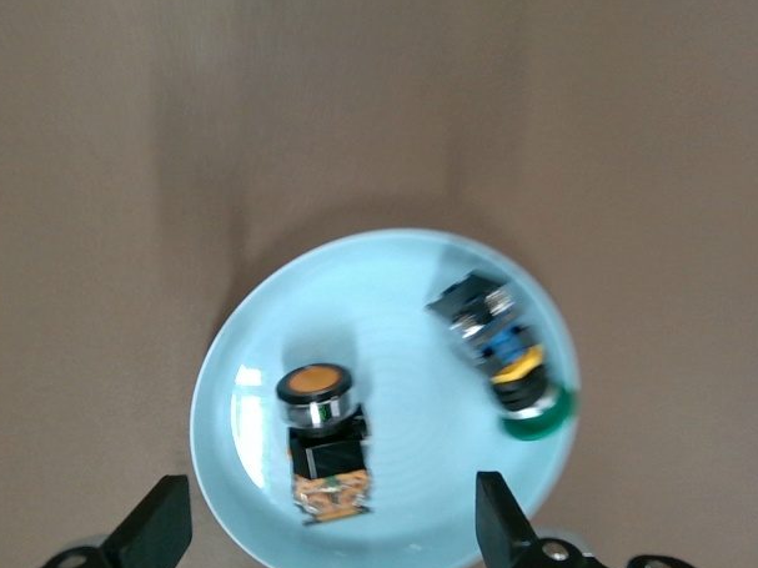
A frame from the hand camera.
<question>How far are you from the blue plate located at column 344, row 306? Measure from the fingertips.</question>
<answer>86 millimeters.</answer>
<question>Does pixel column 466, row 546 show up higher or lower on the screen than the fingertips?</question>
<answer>Lower.</answer>
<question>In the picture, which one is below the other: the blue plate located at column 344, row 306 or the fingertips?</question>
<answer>The fingertips.</answer>
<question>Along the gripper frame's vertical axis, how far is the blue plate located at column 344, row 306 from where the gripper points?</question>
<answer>54 millimeters up.</answer>
